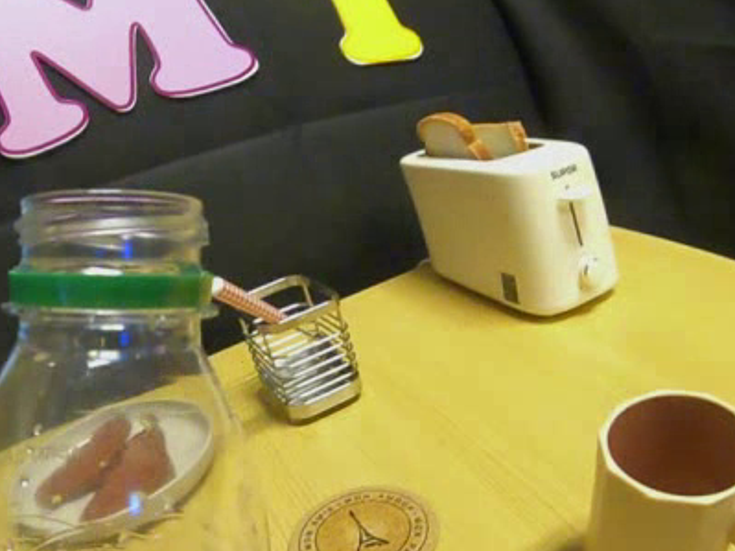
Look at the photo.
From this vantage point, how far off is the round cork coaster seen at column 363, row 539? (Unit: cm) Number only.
33.7
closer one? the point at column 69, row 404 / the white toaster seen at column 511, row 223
point at column 69, row 404
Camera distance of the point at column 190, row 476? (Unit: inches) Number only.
3.2
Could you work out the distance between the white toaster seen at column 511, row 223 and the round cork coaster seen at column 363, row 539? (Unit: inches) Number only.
14.2
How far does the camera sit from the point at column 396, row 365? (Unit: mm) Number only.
576
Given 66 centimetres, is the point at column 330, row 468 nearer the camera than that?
yes
